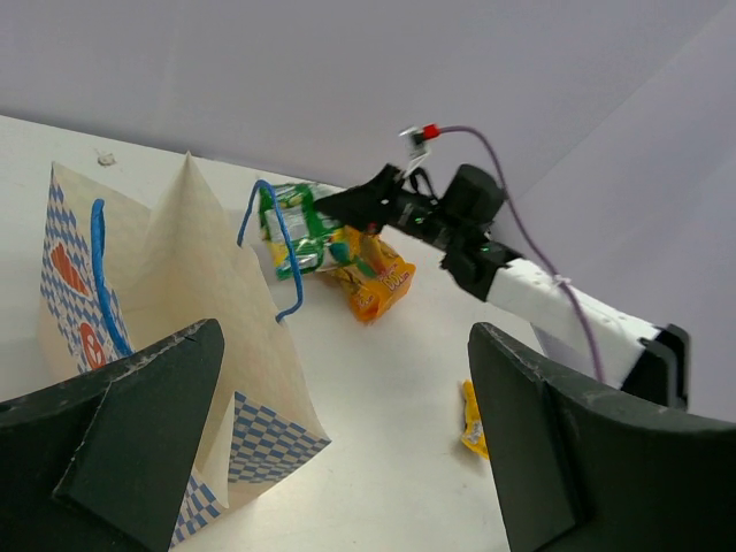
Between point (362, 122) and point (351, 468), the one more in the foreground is point (351, 468).
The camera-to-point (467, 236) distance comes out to 0.587 meters.
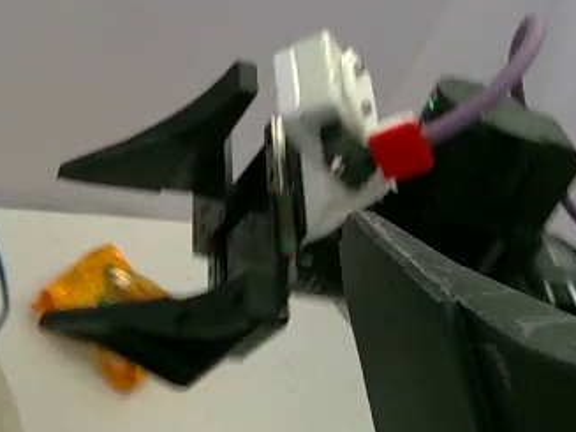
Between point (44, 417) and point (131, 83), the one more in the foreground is point (44, 417).
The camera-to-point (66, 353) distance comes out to 0.810 meters.
